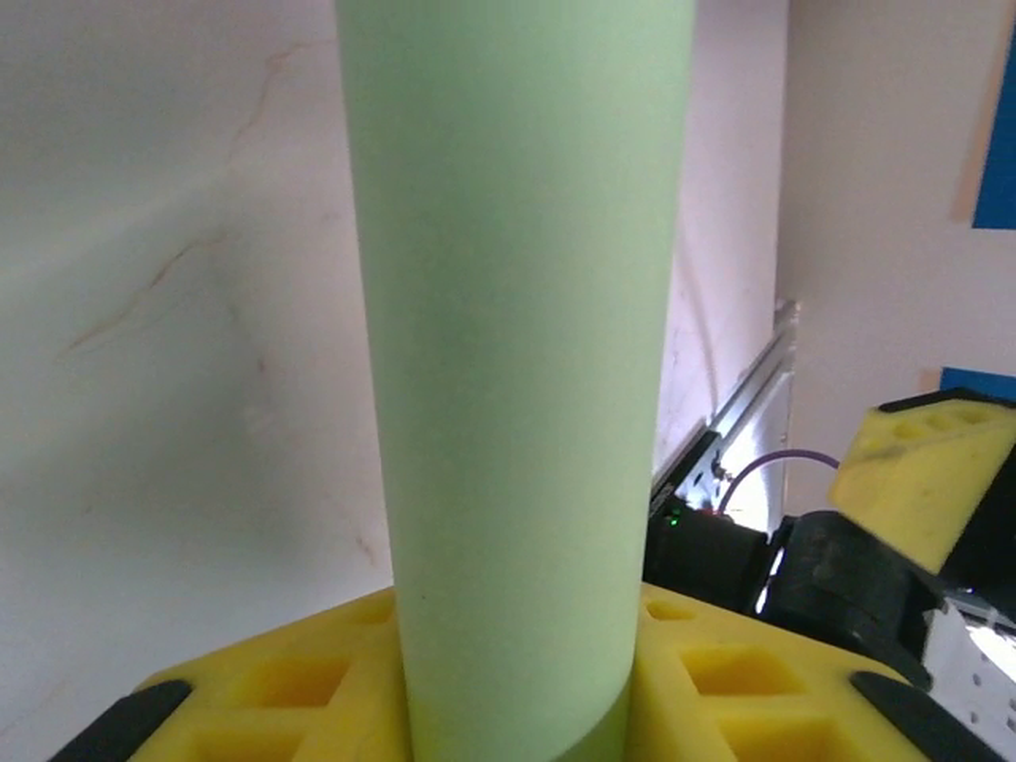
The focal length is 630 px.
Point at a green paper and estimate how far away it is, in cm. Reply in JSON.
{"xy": [516, 126], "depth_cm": 3.8}
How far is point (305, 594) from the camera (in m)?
0.194
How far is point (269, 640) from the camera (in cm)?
7.3
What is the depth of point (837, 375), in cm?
60.5
